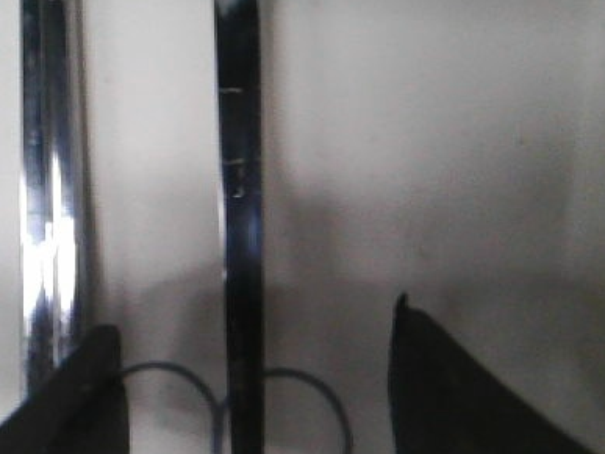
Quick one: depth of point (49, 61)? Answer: about 0.123 m
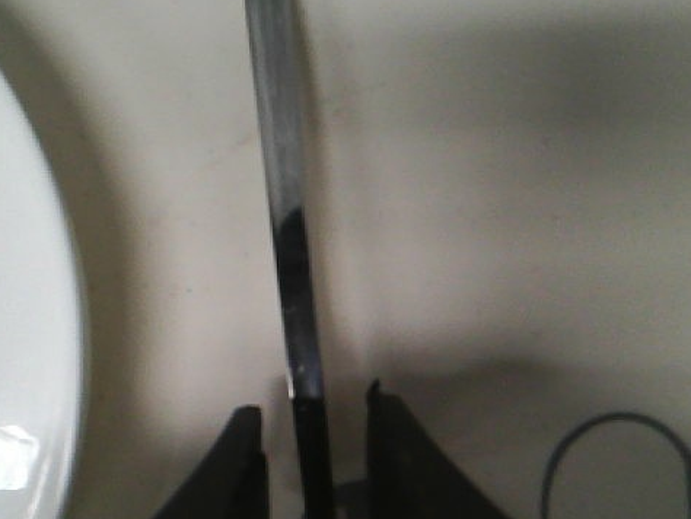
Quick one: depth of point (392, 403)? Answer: about 0.114 m
